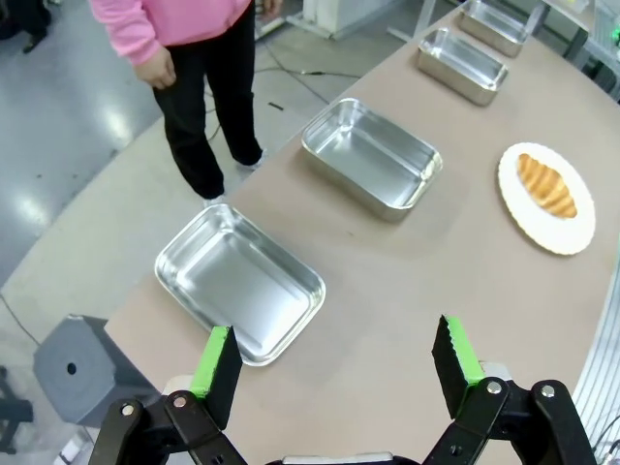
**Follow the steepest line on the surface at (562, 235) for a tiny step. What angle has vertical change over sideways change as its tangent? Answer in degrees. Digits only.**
5

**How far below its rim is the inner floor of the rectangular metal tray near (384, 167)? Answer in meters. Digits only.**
0.052

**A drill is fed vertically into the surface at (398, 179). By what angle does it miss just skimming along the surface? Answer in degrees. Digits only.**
88

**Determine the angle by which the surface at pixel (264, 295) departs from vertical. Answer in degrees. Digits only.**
90

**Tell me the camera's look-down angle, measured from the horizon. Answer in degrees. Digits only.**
65

